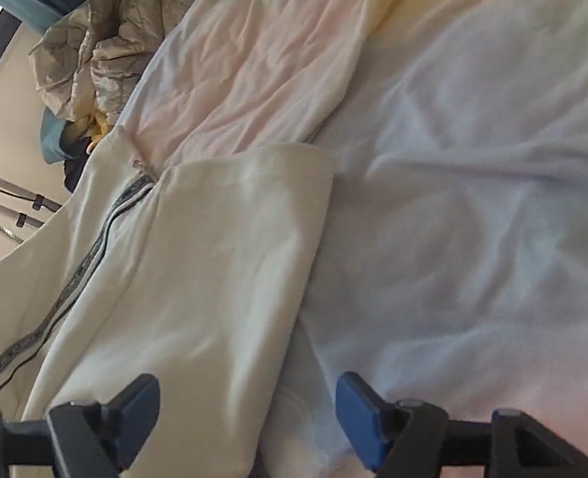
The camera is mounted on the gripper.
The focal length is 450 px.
Is the pale bed sheet located at (530,186) or the crumpled beige blanket located at (122,28) the nearer one?
1. the pale bed sheet
2. the crumpled beige blanket
Answer: 1
Work out how far the surface at (565,94) is from the camera's viewpoint.
1. 0.042 m
2. 0.186 m
3. 0.088 m
Answer: 2
Estimate how far from the lens the surface at (368,246) is.
1. 0.224 m
2. 0.106 m
3. 0.050 m
4. 0.476 m
Answer: 1
From the camera, how far is the surface at (565,140)?
1. 0.174 m
2. 0.311 m
Answer: 1
The surface at (386,204) is how far from the camera?
1. 1.059 m
2. 2.261 m
3. 0.232 m
4. 0.496 m
Answer: 3
From the camera, how far is the surface at (523,271)?
1. 0.309 m
2. 0.170 m
Answer: 2
Judging from the image, how far is the crumpled beige blanket located at (122,28) from the pale bed sheet located at (530,186)?
1. 1.089 m
2. 0.263 m
3. 0.536 m
Answer: 1
